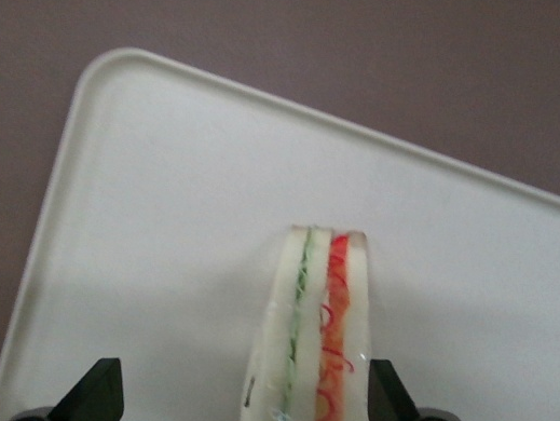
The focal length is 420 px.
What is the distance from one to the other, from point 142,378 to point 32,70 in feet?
0.679

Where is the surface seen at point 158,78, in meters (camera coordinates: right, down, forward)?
(-0.075, -0.081, 0.260)

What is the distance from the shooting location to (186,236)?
264 mm

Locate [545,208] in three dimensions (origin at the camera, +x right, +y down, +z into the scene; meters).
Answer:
(0.165, -0.001, 0.258)

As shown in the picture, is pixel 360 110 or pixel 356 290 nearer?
pixel 356 290

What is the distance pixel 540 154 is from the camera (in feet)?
0.845

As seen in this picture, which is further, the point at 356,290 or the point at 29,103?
the point at 29,103

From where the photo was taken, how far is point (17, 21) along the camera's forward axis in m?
0.262

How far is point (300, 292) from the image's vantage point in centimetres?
22.4

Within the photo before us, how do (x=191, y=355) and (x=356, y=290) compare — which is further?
(x=191, y=355)

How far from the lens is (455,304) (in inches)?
10.36

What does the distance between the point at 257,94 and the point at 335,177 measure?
6.9 cm

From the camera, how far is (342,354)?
205 millimetres

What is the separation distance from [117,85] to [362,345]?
20.9 centimetres

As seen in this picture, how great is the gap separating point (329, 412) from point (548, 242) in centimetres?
17.7

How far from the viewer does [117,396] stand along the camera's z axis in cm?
14.2

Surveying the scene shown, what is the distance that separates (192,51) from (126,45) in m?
0.041

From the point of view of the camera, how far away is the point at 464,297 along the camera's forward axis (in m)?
0.263

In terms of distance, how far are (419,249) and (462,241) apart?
2.7 centimetres

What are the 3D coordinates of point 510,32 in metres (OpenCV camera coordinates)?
(0.138, -0.106, 0.255)

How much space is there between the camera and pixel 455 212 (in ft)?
0.854
